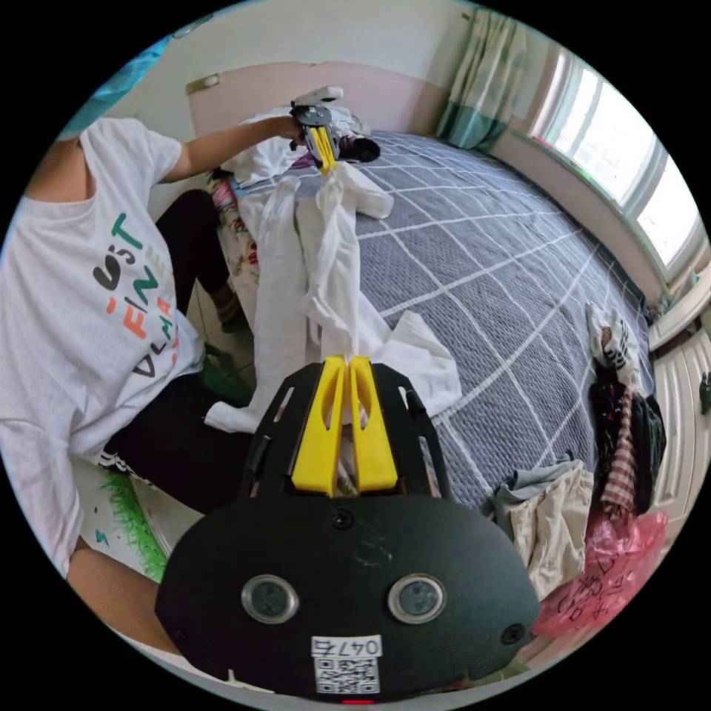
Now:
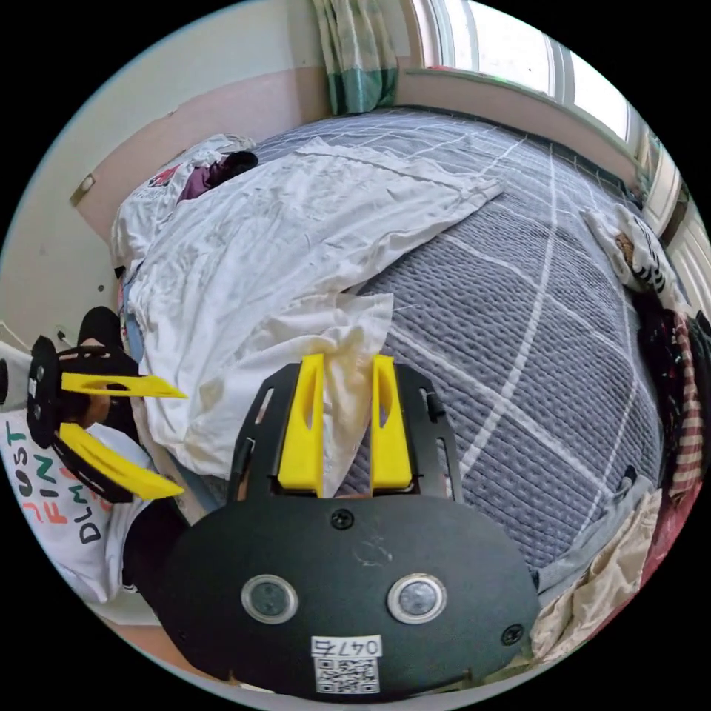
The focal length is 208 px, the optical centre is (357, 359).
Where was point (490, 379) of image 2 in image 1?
[501, 353]
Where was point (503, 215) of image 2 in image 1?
[532, 285]
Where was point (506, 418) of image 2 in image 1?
[505, 373]
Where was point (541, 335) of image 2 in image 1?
[529, 349]
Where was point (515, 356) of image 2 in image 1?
[514, 350]
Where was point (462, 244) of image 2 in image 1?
[505, 290]
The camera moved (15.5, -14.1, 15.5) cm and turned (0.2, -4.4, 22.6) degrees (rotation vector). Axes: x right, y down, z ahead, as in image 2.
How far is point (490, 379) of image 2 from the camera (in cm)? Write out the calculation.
Match in image 1: (501, 353)
Lens distortion: too large to triangulate
Depth by eye ≈ 17.4 cm
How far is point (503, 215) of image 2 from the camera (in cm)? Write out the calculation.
Match in image 1: (532, 285)
Lens distortion: too large to triangulate
Depth by eye ≈ 25.5 cm
